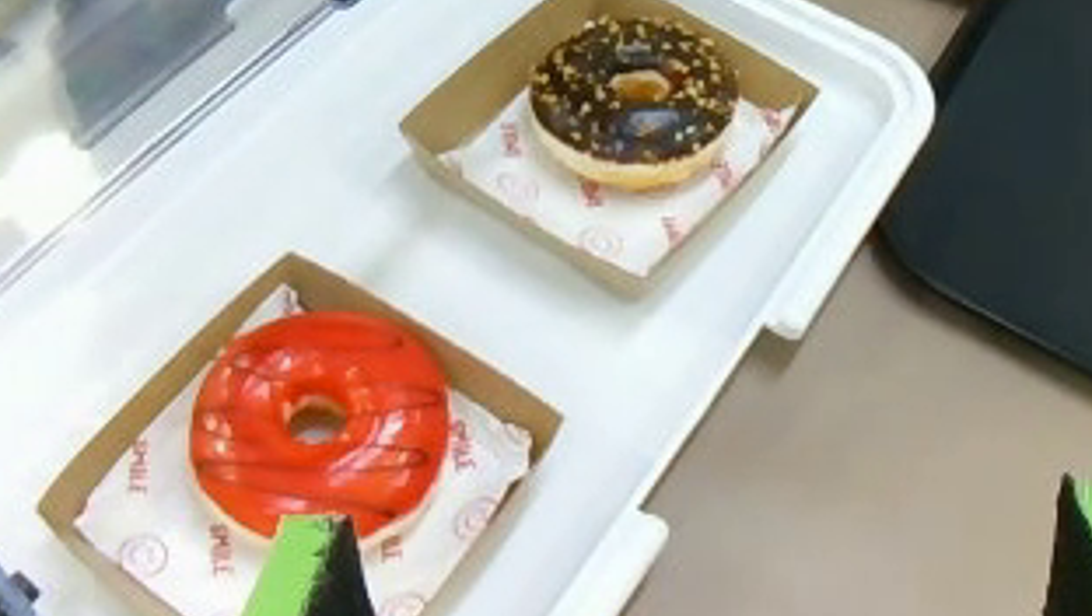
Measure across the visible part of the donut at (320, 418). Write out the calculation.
Physical size ≈ 9.2 cm
Edge pixels: (194, 419), (450, 428)
Size in the image = √((450 - 194)² + (428 - 419)²) = 256 px
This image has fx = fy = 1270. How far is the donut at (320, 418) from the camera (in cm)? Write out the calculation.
Distance = focal length · physical size / size in the image = 1270 · 9.2 / 256 = 45.6 cm
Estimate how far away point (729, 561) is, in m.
0.452
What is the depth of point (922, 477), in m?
0.483
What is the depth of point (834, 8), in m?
0.659
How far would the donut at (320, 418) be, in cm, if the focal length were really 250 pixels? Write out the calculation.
Distance = focal length · physical size / size in the image = 250 · 9.2 / 256 = 9.0 cm
